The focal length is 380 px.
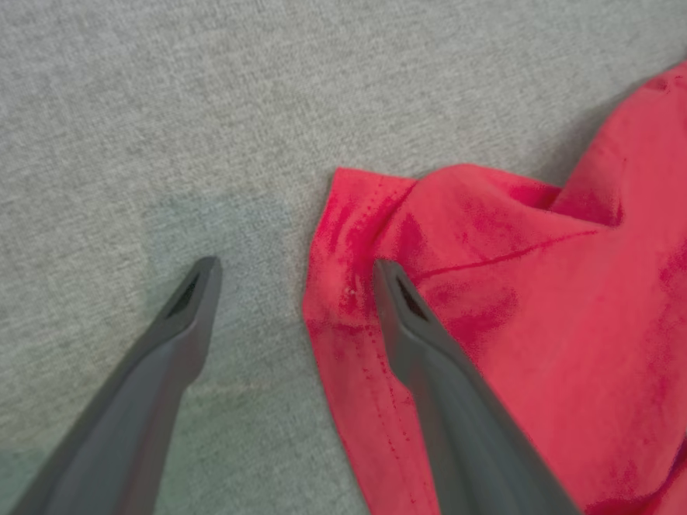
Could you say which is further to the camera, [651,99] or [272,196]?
[651,99]

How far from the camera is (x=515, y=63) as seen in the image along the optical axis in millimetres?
137

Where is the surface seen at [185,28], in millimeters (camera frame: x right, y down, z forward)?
(-43, -63, 96)

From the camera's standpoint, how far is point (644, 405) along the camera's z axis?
145 mm

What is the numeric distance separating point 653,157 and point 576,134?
3.0 centimetres

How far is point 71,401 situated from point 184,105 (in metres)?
0.081

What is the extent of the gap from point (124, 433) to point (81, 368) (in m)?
0.040

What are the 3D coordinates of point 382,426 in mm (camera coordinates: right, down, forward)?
(11, 49, 112)

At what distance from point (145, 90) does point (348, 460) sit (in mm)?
118

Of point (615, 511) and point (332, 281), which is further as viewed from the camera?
point (615, 511)

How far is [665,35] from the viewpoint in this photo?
0.560 feet

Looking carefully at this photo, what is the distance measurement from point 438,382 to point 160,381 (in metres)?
0.052

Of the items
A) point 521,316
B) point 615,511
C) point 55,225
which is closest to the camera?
point 55,225

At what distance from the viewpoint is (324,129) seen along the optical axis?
110 millimetres

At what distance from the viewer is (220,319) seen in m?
0.098

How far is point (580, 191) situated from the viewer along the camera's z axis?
131mm

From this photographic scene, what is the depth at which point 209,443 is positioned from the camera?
9.7 cm

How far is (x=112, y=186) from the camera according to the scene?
0.289 ft

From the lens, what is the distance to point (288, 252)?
10.5 cm

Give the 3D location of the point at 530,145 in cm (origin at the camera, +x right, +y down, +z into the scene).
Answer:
(6.4, -3.9, 13.9)

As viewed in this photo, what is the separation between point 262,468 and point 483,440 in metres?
0.065

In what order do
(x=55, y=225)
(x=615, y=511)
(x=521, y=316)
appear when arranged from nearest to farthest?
(x=55, y=225), (x=521, y=316), (x=615, y=511)

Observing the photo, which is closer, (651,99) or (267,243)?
(267,243)
